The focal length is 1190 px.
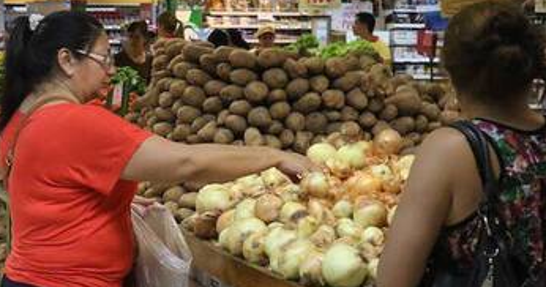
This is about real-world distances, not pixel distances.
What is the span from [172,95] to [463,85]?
9.48 feet

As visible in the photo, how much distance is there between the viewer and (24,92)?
3282mm

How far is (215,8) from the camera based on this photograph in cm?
1930

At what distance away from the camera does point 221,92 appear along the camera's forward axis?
5034mm

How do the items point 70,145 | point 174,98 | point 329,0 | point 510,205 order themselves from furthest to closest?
1. point 329,0
2. point 174,98
3. point 70,145
4. point 510,205

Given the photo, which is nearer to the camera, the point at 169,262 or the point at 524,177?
the point at 524,177

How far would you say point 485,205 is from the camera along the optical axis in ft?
7.55

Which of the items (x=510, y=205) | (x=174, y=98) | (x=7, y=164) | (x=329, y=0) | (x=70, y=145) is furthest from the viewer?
(x=329, y=0)

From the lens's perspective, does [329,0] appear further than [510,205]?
Yes

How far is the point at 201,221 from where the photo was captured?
3950mm

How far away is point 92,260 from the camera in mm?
3107

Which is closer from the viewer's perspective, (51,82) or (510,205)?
(510,205)

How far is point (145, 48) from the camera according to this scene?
10.4 metres

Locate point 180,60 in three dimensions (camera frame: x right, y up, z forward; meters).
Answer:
(-0.41, 0.37, 5.29)

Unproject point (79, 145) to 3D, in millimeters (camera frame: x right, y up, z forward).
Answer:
(-490, -6, 3006)

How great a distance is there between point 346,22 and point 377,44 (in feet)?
28.2

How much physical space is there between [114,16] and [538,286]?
22.3 m

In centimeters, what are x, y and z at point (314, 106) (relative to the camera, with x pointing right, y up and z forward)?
(17, 16, 496)

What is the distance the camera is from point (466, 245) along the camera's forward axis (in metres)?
2.30

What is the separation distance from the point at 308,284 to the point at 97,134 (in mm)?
689

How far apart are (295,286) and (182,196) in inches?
54.1

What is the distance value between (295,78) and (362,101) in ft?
0.98

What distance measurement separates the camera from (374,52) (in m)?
5.69
